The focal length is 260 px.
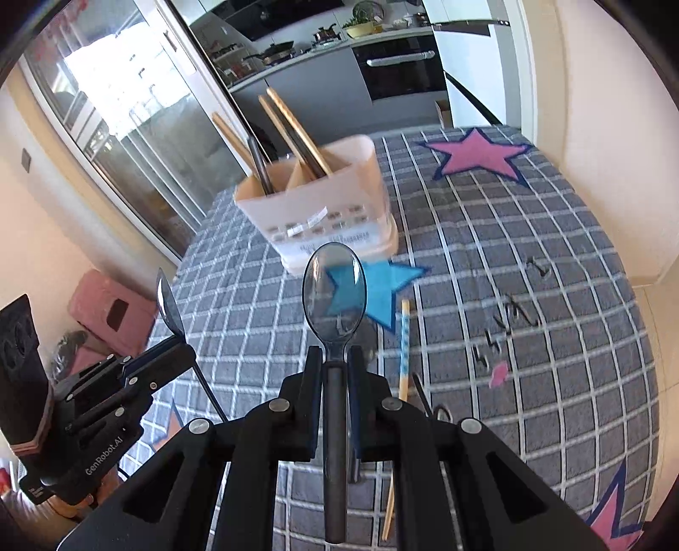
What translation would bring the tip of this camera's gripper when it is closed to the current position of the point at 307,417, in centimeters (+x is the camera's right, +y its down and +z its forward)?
(-0.9, 0.2, -5.8)

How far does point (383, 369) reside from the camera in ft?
0.774

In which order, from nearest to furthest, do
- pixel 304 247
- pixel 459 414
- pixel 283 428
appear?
pixel 283 428, pixel 459 414, pixel 304 247

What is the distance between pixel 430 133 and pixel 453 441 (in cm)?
56.3

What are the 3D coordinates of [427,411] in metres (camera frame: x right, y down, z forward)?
(0.082, 0.106, 0.198)

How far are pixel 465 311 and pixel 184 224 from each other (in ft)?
3.296

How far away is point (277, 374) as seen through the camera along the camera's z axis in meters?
0.273

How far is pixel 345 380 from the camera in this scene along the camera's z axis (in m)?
0.109

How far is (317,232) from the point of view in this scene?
281 mm

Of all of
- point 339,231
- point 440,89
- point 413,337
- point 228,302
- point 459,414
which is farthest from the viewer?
point 440,89

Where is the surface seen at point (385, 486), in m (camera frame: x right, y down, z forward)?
(0.045, 0.167, 0.172)

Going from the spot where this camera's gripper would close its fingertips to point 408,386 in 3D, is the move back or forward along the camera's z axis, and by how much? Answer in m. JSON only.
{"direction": "forward", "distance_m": 0.089}

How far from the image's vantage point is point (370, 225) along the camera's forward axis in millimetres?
270

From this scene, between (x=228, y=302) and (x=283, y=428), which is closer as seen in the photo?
(x=283, y=428)

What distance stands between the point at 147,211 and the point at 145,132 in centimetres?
43.3

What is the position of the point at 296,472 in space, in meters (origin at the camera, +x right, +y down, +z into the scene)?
(-0.034, 0.175, 0.203)

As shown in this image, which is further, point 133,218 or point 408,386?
point 133,218

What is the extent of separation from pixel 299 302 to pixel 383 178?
9.98 inches

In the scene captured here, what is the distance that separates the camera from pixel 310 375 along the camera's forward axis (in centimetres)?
9.3

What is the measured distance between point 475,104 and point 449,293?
78.7cm

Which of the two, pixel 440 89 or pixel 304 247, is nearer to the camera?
pixel 304 247

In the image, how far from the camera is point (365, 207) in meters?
0.249

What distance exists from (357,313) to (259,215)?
0.187 meters

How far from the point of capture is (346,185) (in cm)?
22.6

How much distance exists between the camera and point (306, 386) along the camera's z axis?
8.6 centimetres

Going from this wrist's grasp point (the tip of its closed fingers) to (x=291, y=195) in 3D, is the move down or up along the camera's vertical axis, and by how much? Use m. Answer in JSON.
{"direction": "up", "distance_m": 0.127}

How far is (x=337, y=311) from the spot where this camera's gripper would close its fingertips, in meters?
0.025
